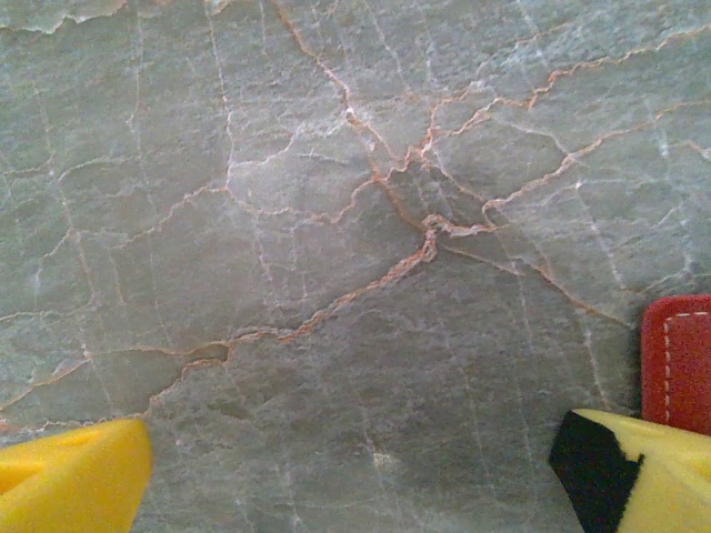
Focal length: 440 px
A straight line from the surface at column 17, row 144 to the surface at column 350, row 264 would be 0.09 metres long.
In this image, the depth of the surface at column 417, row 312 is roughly 0.09 metres.
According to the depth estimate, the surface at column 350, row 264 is 0.09 metres from the camera.
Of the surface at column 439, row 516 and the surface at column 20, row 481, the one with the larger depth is the surface at column 439, row 516.
